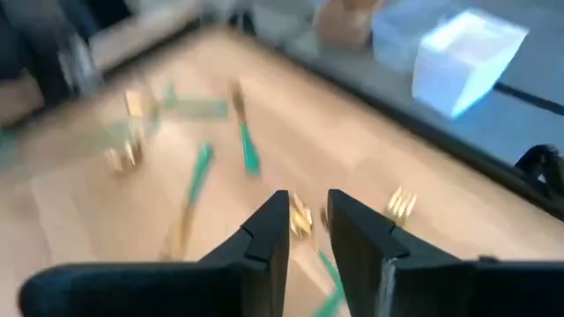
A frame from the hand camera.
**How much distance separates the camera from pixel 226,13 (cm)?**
65

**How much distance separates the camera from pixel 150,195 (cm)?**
41

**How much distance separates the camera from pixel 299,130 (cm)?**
44

